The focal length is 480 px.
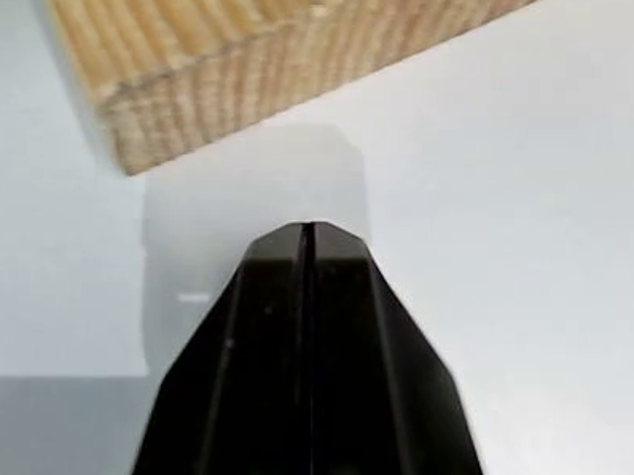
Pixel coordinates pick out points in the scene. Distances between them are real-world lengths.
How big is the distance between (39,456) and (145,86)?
7.4 centimetres

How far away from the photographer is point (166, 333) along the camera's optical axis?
0.102 meters

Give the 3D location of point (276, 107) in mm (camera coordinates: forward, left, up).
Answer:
(119, 10, 32)

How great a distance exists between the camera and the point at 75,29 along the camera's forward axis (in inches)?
3.87

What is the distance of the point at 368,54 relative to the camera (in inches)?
4.60

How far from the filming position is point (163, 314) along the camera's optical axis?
10.3 cm

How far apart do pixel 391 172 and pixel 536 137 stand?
37 mm

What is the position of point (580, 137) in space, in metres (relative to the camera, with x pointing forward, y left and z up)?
(0.117, -0.065, 0.025)

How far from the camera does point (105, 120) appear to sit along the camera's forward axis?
9.9 centimetres

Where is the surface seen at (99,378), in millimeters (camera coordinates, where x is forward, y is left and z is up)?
(99, 43, -28)

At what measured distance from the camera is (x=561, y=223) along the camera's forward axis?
0.110 metres

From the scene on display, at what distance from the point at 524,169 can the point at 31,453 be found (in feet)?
0.391

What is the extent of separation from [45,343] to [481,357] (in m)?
0.089

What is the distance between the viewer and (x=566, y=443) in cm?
9.6

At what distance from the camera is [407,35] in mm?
118

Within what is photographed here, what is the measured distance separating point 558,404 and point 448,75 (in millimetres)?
80

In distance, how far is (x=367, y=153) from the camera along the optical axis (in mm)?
114
